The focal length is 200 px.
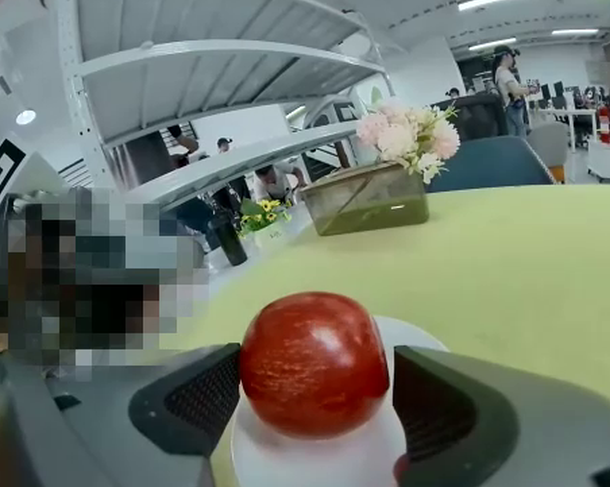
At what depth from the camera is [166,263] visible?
11.3 centimetres

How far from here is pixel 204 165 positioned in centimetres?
55.1

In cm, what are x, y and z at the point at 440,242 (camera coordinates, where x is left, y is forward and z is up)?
(-17.4, 23.3, 0.3)

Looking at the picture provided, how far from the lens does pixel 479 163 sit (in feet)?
1.594

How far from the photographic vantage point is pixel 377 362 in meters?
0.077

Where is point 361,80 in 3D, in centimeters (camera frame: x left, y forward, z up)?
(-46.9, 145.1, 140.1)

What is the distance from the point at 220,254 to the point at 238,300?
2.481ft

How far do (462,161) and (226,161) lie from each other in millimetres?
746

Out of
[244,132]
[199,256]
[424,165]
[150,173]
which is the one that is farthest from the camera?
[244,132]

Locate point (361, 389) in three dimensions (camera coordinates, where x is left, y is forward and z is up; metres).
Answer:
(-0.023, 0.070, -0.059)

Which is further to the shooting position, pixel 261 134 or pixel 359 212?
pixel 261 134

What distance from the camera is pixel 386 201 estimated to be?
1.000 ft

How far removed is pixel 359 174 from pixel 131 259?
298mm

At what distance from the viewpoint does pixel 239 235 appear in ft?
2.675

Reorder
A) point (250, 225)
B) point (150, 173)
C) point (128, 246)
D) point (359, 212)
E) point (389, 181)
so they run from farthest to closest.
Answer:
point (150, 173), point (250, 225), point (359, 212), point (389, 181), point (128, 246)

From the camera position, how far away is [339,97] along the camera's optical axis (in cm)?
118.0

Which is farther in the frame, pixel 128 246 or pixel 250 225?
pixel 250 225

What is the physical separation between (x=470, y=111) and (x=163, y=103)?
1361mm

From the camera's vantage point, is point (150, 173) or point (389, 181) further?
point (150, 173)

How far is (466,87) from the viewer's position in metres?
3.127

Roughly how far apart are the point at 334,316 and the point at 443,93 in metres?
5.767

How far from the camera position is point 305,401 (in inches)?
2.72

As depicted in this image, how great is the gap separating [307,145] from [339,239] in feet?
2.348
